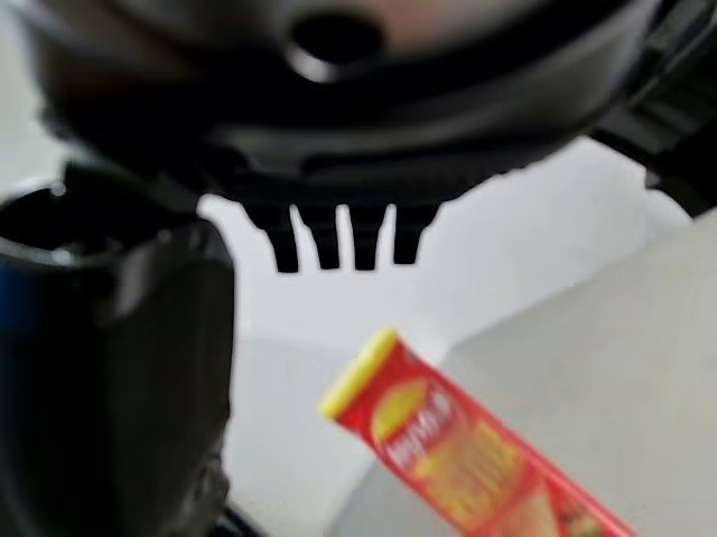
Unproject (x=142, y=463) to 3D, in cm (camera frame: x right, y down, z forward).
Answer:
(-4.5, 3.8, 7.0)

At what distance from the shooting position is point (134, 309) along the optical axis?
60 millimetres

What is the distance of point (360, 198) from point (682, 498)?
0.930 feet

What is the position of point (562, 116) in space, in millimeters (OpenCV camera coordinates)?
(39, -31, 63)

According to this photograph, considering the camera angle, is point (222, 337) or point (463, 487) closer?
point (222, 337)

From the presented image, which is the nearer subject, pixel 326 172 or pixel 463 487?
pixel 326 172

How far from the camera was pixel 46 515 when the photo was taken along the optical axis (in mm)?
63

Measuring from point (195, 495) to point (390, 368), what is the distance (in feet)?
0.452

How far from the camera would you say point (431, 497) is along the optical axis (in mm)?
195

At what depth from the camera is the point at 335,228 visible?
136mm

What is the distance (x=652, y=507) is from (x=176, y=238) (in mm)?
321

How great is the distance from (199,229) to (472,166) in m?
0.058

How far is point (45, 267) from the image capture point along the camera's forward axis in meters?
0.050

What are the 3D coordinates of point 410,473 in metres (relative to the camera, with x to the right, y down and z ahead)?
(0.031, 0.114, 0.198)

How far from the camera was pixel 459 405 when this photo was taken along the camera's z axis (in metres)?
0.206

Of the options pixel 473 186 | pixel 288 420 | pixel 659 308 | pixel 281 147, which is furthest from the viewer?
pixel 288 420

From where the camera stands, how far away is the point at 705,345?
0.272 meters

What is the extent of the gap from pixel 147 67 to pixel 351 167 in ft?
0.118

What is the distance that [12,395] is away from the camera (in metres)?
0.061

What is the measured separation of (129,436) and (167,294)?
0.031 m

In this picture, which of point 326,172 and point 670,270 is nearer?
point 326,172

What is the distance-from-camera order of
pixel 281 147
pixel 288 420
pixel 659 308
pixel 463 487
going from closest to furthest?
pixel 281 147 < pixel 463 487 < pixel 659 308 < pixel 288 420

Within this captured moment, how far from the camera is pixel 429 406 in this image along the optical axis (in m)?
0.204
